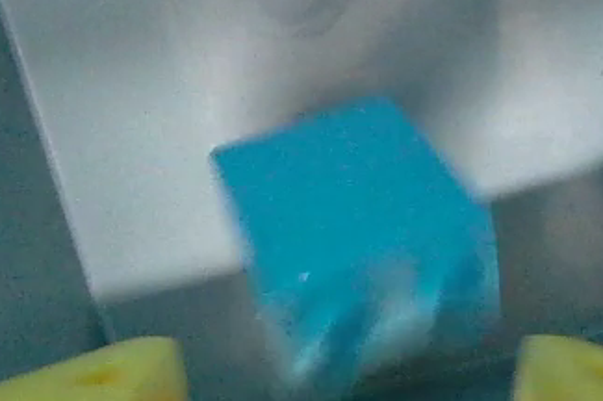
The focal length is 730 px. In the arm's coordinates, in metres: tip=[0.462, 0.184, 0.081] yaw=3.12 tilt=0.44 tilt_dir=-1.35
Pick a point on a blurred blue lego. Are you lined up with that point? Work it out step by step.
Blurred blue lego: at (359, 236)
Going straight down, the gripper lands at: (381, 252)
Gap right in the image ≈ -0.001 m
Gap up in the image ≈ 0.013 m
Image right, in the arm's axes = (cos(yaw), sin(yaw)) = (cos(3.12), sin(3.12)) = (-1.000, 0.022)
Image up, in the arm's axes = (-sin(yaw), cos(yaw)) = (-0.022, -1.000)
Move = gap right × image right + gap up × image up = -0.001 × (-1.000, 0.022) + 0.013 × (-0.022, -1.000) = (0.001, -0.013) m
Target = tip + move = (0.462, 0.184) + (0.001, -0.013) = (0.463, 0.171) m
Distance to move = √(0.001² + (-0.013)²) = 0.013 m
Lined up (within 0.02 m)? 0.013 < 0.02, so yes
